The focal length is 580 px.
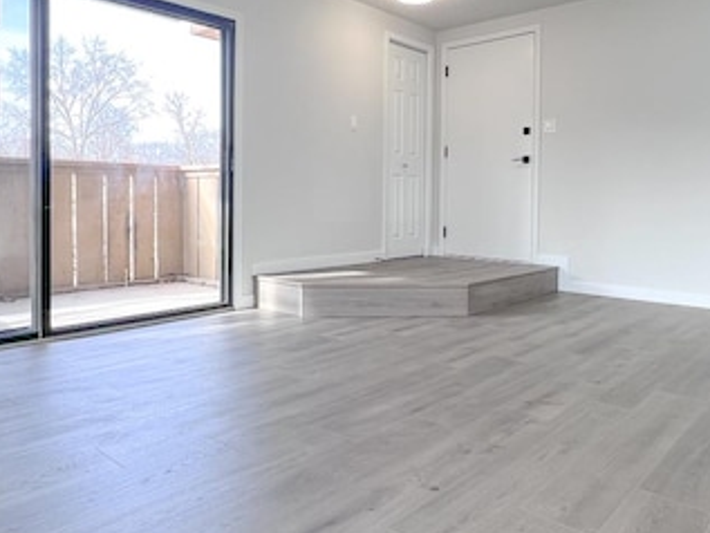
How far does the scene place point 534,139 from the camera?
5.54 m

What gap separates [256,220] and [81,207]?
4.17 ft

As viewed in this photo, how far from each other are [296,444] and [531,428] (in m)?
0.91

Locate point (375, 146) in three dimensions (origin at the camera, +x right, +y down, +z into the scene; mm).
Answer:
(208, -1219, 5637)

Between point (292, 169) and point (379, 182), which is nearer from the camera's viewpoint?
point (292, 169)

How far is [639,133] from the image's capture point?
4888 mm

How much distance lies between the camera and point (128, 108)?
399 centimetres

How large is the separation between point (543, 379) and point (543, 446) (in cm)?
79

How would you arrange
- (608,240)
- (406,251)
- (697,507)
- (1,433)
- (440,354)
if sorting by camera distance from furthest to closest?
(406,251)
(608,240)
(440,354)
(1,433)
(697,507)

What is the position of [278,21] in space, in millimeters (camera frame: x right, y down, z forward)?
(-624, -2047, 4597)

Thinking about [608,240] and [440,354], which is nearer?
[440,354]

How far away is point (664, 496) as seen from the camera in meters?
1.82

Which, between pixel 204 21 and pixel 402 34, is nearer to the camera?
pixel 204 21

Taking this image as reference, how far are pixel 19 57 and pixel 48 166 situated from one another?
66 centimetres

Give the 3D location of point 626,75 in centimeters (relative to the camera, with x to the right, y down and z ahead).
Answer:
(240, -171, 490)

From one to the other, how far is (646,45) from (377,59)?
2426mm

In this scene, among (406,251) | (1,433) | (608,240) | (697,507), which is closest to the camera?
(697,507)

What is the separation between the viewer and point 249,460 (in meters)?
2.05

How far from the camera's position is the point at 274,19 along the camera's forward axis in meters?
4.57

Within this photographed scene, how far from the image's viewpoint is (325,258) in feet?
17.3

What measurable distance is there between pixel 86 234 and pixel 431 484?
3.55m

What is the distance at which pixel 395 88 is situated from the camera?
5801mm

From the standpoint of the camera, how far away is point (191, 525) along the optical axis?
66.0 inches
